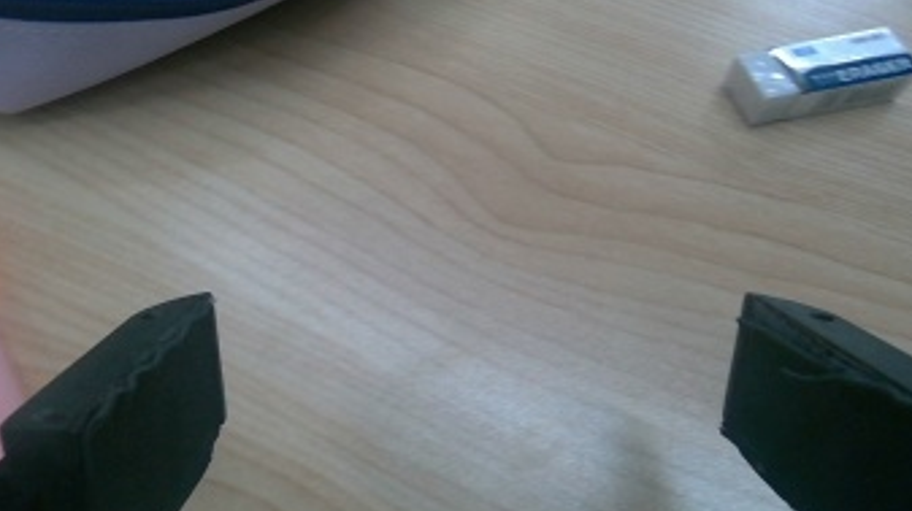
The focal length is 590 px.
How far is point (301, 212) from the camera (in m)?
0.152
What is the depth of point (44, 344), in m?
0.136
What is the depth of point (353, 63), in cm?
17.7
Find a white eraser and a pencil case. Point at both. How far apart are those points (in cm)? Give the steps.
White eraser: at (845, 71), depth: about 15.2 cm
Pencil case: at (17, 33), depth: about 14.4 cm
Difference in the image plane: about 21.0 cm
Depth difference = 15.2 - 14.4 = 0.8 cm
Distance = sqrt(difference in the image plane^2 + depth difference^2) = sqrt(21.0^2 + 0.8^2) = 21.0 cm
